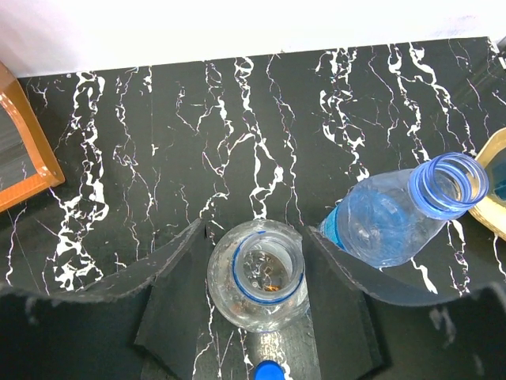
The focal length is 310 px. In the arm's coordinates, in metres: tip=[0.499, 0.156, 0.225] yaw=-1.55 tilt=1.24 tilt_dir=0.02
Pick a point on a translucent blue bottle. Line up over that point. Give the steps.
Translucent blue bottle: pixel (392, 211)
Going straight down, the gripper lands at: (253, 278)
Gap right in the picture ~ 0.084 m
Gap up in the picture ~ 0.021 m
Picture right, in the arm's axes = (cos(yaw), sin(yaw)) = (cos(-1.55), sin(-1.55)) = (0.021, -1.000)
Picture up, in the arm's axes = (-sin(yaw), cos(yaw)) = (1.000, 0.021)
Move = gap right * picture right + gap up * picture up = 0.084 * (0.021, -1.000) + 0.021 * (1.000, 0.021) = (0.023, -0.084) m
New position = tip + move = (0.499, 0.156) + (0.023, -0.084) = (0.522, 0.072) m
Distance to move = sqrt(0.023**2 + (-0.084)**2) = 0.087 m
Lined up already (within 0.02 m)? 0.087 >= 0.02, so no
